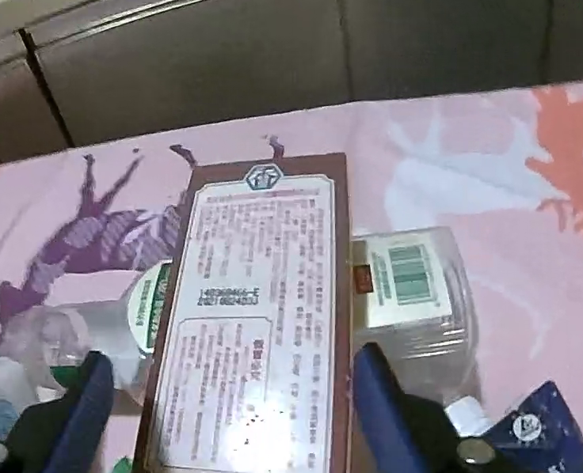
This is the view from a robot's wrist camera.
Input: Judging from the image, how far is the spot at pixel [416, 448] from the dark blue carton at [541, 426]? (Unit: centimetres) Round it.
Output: approx 8 cm
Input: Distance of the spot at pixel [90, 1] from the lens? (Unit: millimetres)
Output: The camera is 470 mm from the spot at pixel [90, 1].
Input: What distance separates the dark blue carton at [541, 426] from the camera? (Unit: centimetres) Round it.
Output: It's roughly 13 cm from the lens.
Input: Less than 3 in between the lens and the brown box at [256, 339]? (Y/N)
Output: N.
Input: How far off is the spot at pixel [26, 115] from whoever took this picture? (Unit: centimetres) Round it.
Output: I'd estimate 52 cm.
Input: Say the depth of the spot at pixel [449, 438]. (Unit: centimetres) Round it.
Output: I'd say 8 cm.
